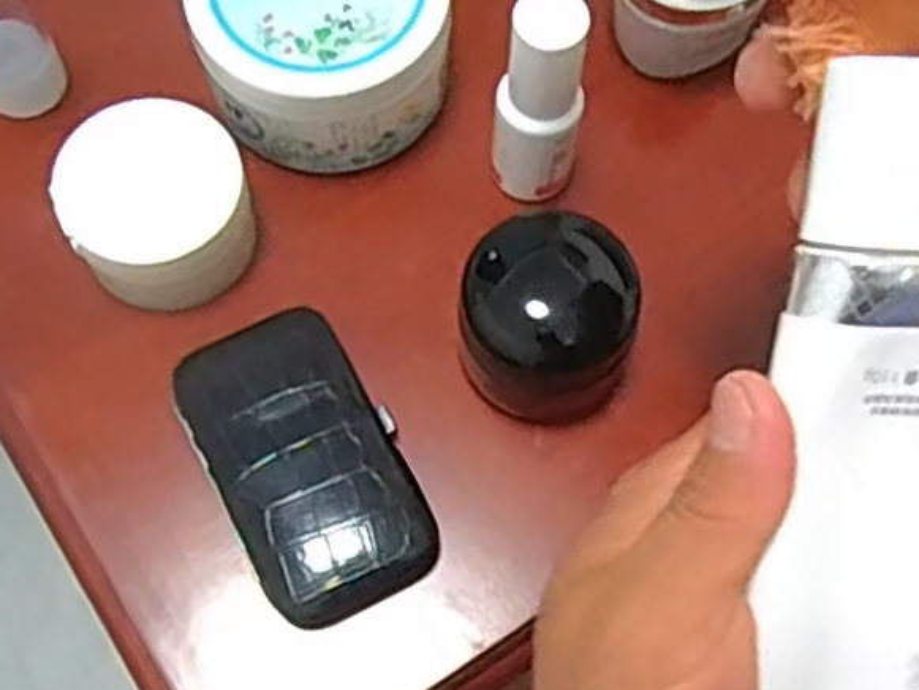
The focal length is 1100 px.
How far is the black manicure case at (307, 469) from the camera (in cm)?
38.7
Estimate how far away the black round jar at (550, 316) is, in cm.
39.4
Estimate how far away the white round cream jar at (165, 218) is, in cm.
39.9
